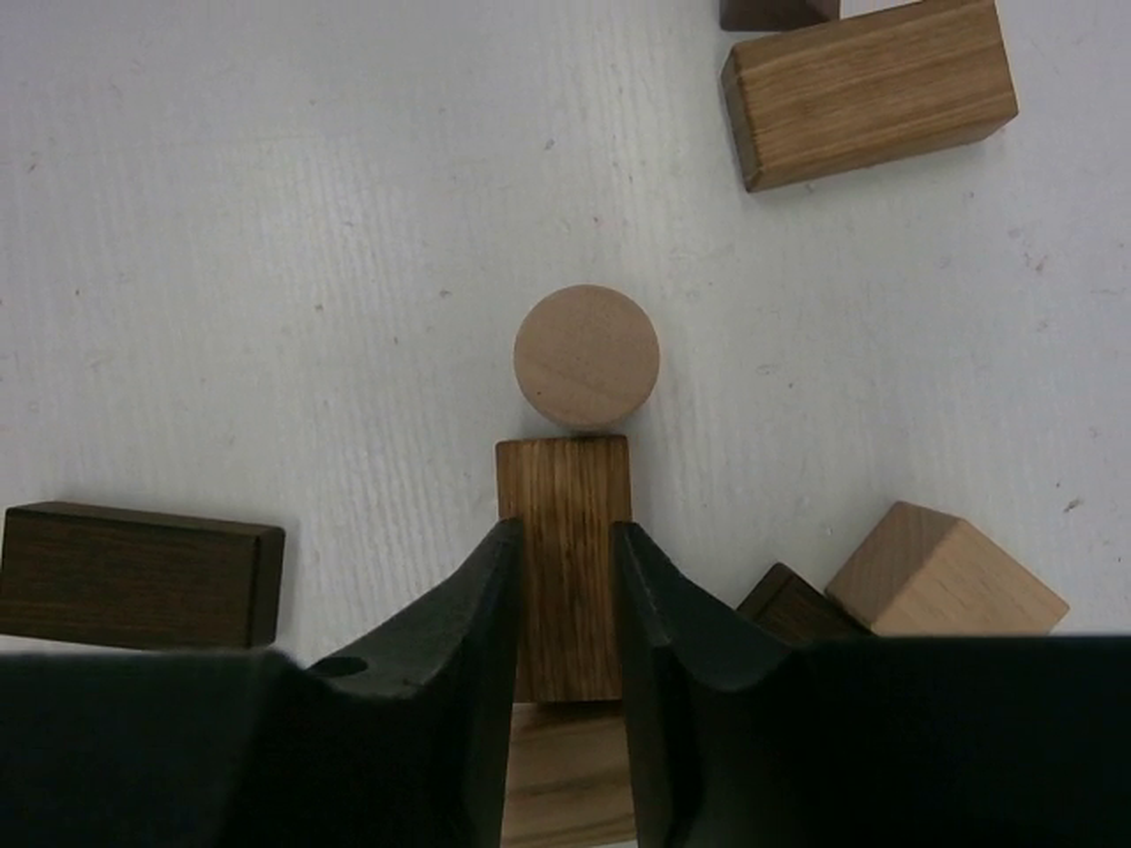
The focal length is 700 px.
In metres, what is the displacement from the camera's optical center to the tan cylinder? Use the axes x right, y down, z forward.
(0.002, -0.015, 0.140)
